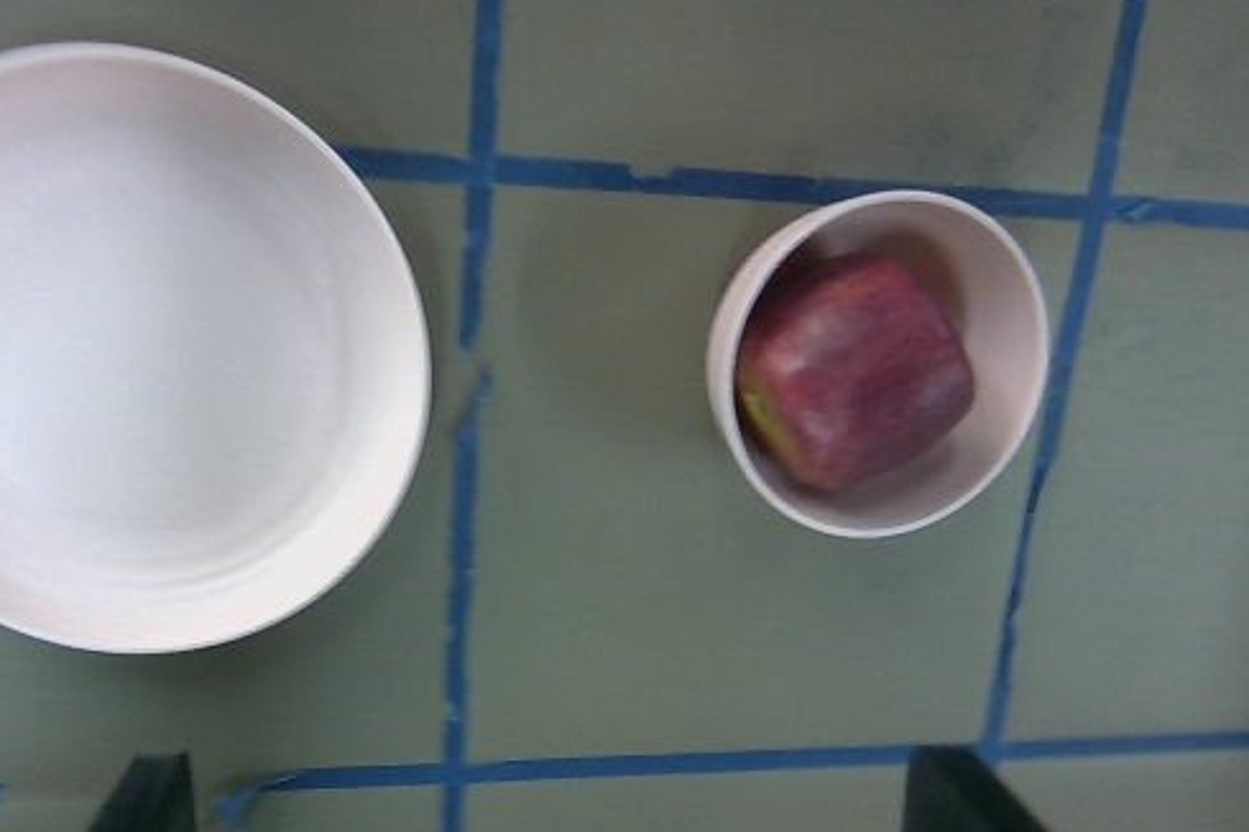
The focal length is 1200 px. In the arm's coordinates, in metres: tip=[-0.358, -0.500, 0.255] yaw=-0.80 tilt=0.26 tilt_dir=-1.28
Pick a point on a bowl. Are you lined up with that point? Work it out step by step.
Bowl: pixel (964, 256)
Spot straight below the gripper: (337, 374)
Gap right in the image ≈ 0.212 m
Gap up in the image ≈ 0.031 m
Image right, in the arm's axes = (cos(yaw), sin(yaw)) = (cos(-0.80), sin(-0.80)) = (0.697, -0.717)
Image up, in the arm's axes = (-sin(yaw), cos(yaw)) = (0.717, 0.697)
Move = gap right · image right + gap up · image up = 0.212 · (0.697, -0.717) + 0.031 · (0.717, 0.697) = (0.170, -0.130) m
Goal = tip + move = (-0.358, -0.500) + (0.170, -0.130) = (-0.188, -0.630) m
Distance to move = √(0.170² + (-0.130)²) = 0.214 m
Lined up (within 0.02 m)? 0.214 ≥ 0.02, so no
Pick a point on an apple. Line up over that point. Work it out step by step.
Apple: pixel (851, 363)
Spot straight below the gripper: (337, 374)
Gap right in the image ≈ 0.161 m
Gap up in the image ≈ 0.001 m
Image right, in the arm's axes = (cos(yaw), sin(yaw)) = (cos(-0.80), sin(-0.80)) = (0.697, -0.717)
Image up, in the arm's axes = (-sin(yaw), cos(yaw)) = (0.717, 0.697)
Move = gap right · image right + gap up · image up = 0.161 · (0.697, -0.717) + 0.001 · (0.717, 0.697) = (0.113, -0.115) m
Goal = tip + move = (-0.358, -0.500) + (0.113, -0.115) = (-0.245, -0.615) m
Distance to move = √(0.113² + (-0.115)²) = 0.161 m
Already lined up (within 0.02 m)? 0.161 ≥ 0.02, so no
